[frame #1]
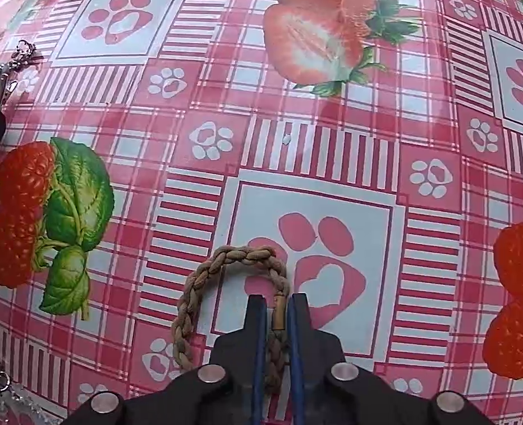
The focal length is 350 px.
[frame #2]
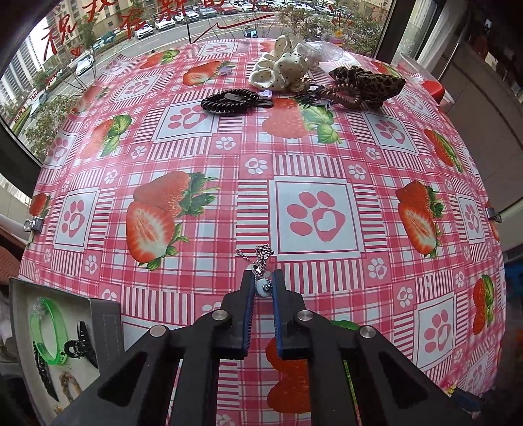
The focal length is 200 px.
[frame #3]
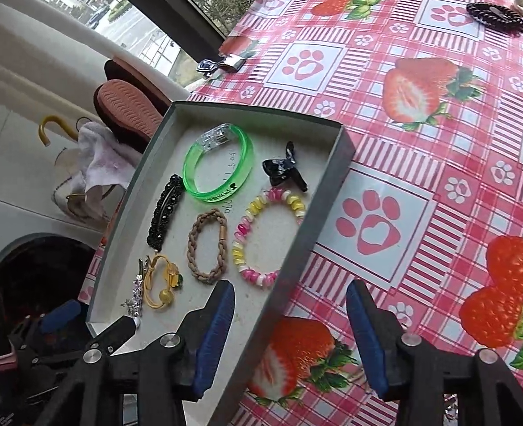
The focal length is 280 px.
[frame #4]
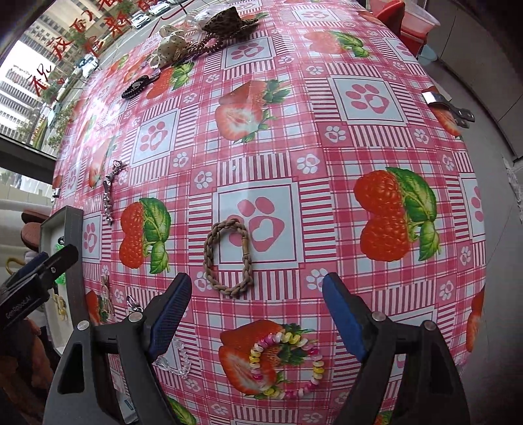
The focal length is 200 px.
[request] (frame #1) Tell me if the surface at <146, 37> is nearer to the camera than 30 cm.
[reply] yes
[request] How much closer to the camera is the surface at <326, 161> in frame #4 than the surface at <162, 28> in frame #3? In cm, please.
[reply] 43.0 cm
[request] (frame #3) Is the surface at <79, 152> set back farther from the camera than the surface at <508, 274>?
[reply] yes
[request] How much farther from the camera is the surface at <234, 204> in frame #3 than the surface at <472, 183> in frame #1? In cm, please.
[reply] 10.3 cm
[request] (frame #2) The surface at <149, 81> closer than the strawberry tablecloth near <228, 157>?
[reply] no
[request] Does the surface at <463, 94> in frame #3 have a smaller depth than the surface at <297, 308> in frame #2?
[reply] no
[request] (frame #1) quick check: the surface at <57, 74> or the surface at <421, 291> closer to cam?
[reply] the surface at <421, 291>
